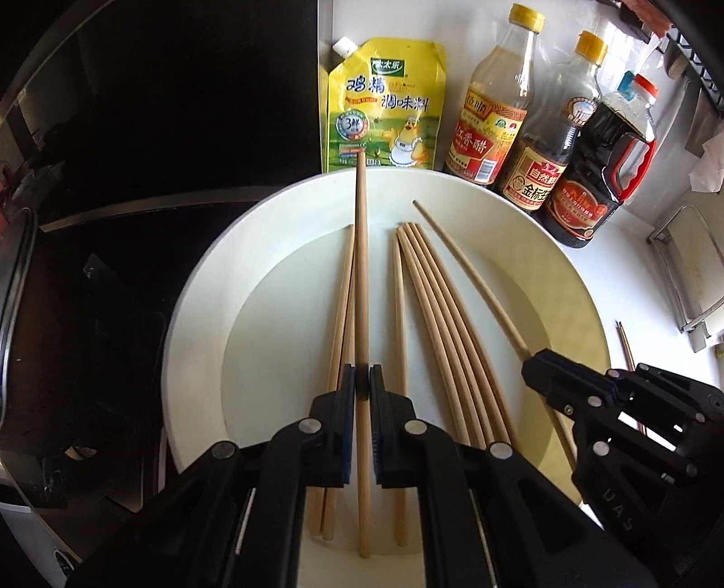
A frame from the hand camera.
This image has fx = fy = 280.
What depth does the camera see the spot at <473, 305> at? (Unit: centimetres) I'd estimate 21.0 centimetres.
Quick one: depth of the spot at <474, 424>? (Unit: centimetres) Close to 16.1 centimetres.
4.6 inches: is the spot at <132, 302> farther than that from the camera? yes
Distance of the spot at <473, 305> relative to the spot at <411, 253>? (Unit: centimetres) Just about 6.6 centimetres.
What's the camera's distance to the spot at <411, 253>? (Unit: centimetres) The depth is 22.1 centimetres.
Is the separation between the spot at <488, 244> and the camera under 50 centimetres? yes
